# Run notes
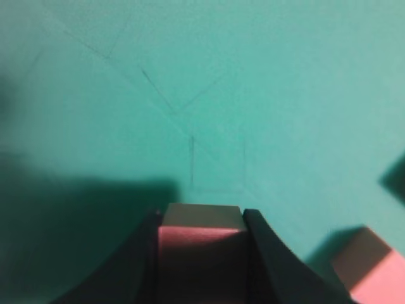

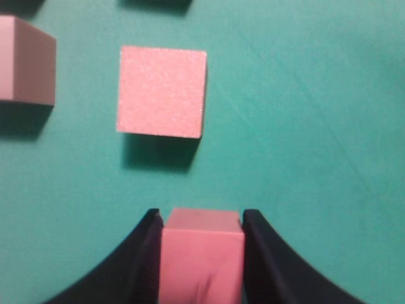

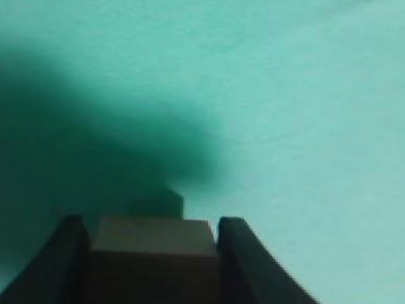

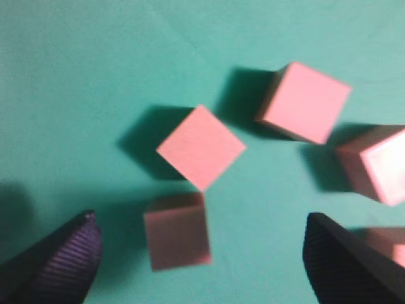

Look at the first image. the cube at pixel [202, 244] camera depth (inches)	3.9
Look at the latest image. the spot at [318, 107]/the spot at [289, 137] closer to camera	spot at [318, 107]
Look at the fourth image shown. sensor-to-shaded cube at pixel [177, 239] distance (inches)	5.8
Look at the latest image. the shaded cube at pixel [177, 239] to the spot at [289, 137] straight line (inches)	3.2
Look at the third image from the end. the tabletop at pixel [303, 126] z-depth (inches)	5.6
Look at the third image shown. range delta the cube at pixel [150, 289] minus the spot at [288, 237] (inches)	-2.1
